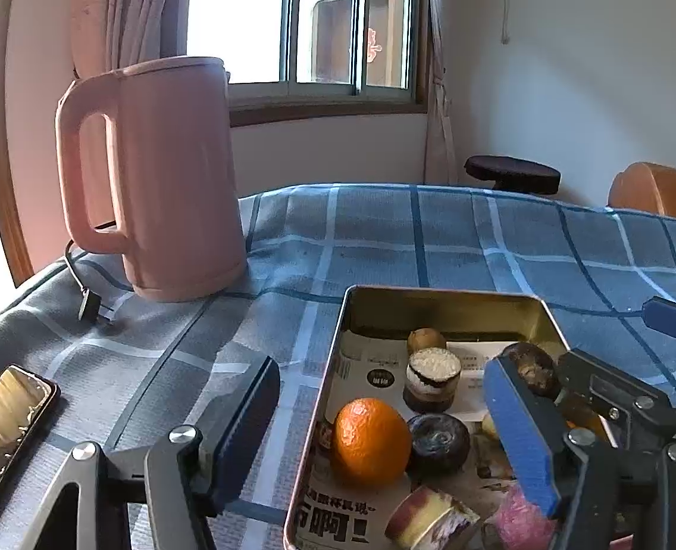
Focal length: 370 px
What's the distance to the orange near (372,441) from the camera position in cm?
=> Approx. 14.9 centimeters.
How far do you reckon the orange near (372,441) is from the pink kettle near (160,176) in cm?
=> Approx. 27.8 centimeters.
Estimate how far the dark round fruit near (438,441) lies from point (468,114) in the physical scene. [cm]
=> Approx. 271.9 centimeters.
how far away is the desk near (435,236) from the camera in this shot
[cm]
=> Approx. 41.7 centimeters.
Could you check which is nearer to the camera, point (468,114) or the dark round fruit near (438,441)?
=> The dark round fruit near (438,441).
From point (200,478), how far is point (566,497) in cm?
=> Approx. 8.3 centimeters.
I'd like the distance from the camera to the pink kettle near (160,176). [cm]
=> Approx. 29.5 centimeters.
